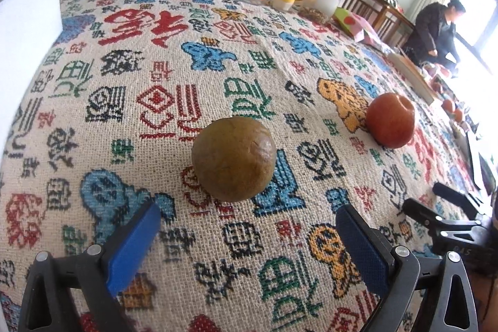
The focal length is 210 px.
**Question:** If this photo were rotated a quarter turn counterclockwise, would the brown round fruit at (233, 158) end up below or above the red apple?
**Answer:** Below.

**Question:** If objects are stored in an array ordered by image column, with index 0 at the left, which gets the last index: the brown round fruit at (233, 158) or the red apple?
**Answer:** The red apple.

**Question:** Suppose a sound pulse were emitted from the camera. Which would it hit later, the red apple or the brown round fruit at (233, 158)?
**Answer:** The red apple.

